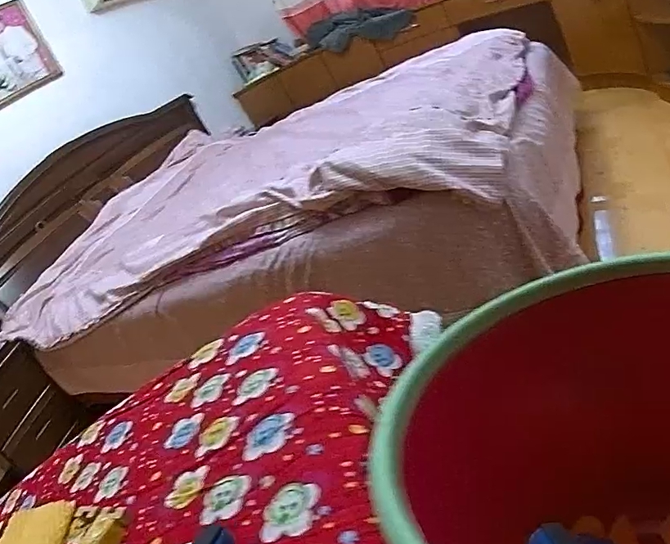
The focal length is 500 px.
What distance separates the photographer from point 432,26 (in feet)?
9.324

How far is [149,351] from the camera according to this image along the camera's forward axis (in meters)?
1.386

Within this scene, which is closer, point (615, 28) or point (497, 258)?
point (497, 258)

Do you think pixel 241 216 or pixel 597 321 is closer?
pixel 597 321

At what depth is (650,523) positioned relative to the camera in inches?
11.95

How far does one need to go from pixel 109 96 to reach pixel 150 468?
9.796 feet

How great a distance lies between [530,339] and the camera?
0.303 m

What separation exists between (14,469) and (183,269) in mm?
1284

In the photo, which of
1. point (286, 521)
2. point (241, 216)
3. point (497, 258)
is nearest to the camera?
point (286, 521)

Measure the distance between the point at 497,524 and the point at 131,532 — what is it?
268 mm

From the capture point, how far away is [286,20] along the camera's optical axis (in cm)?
346.4

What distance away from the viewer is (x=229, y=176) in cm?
184.9

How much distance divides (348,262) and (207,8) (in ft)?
11.786

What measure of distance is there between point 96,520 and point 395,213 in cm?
68.4

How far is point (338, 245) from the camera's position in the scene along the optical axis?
3.067ft

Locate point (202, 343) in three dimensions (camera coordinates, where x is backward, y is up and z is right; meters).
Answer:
(-1.252, -0.171, -0.340)

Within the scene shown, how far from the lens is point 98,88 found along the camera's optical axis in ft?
8.893

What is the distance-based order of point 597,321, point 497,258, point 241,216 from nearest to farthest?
point 597,321 → point 497,258 → point 241,216

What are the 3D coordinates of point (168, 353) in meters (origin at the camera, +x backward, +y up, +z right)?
(-1.350, -0.211, -0.471)

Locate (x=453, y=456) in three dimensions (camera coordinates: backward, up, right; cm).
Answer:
(-27.2, -10.6, 6.9)

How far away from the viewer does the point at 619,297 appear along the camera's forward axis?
0.282 metres

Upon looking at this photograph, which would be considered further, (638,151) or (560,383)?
(638,151)

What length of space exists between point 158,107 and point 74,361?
2006mm
